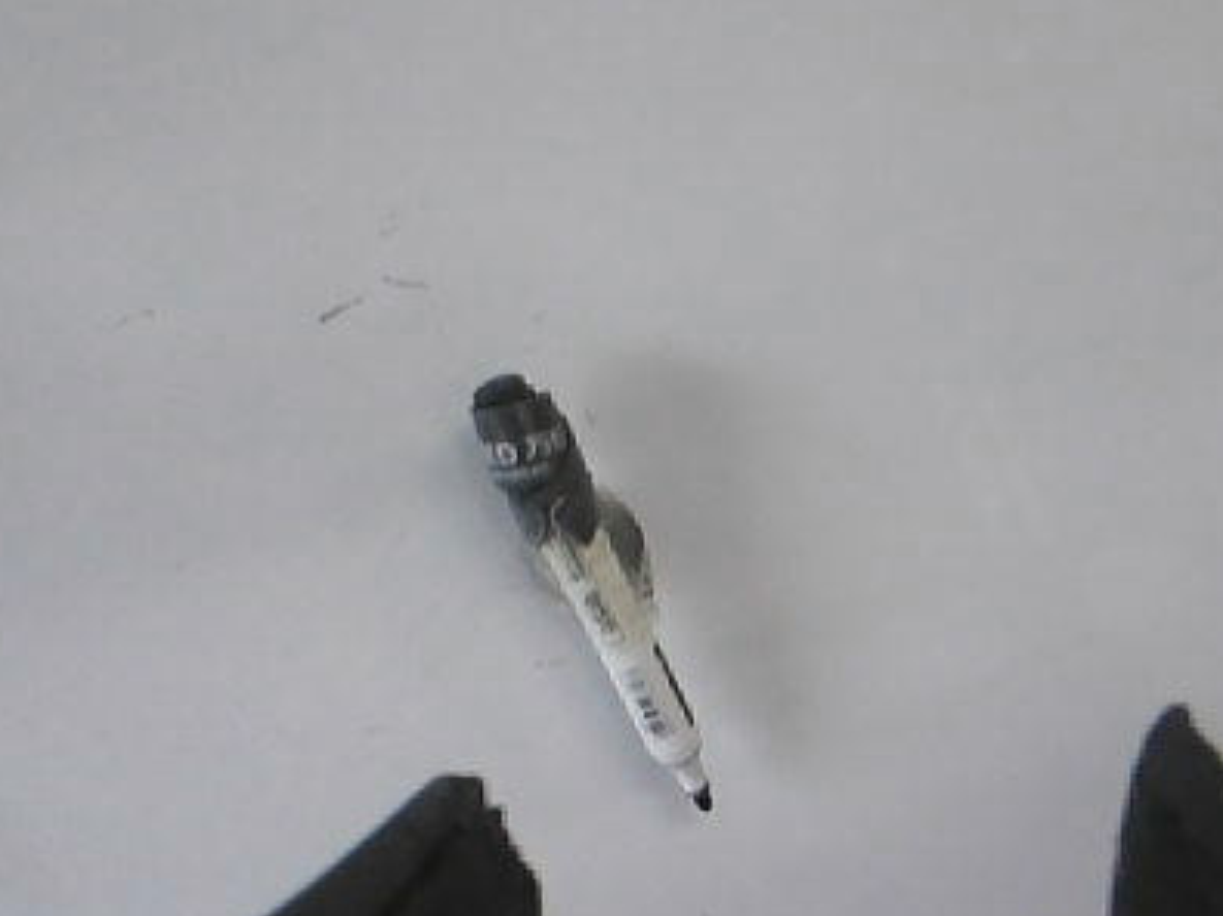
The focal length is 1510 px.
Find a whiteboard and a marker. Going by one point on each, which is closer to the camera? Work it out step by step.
Whiteboard: at (1085, 298), depth ≈ 39.7 cm
Marker: at (583, 530), depth ≈ 35.9 cm
Compare the depths: 35.9 < 39.7
Answer: marker
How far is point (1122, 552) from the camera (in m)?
0.430
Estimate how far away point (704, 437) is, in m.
0.387
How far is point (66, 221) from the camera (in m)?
0.332
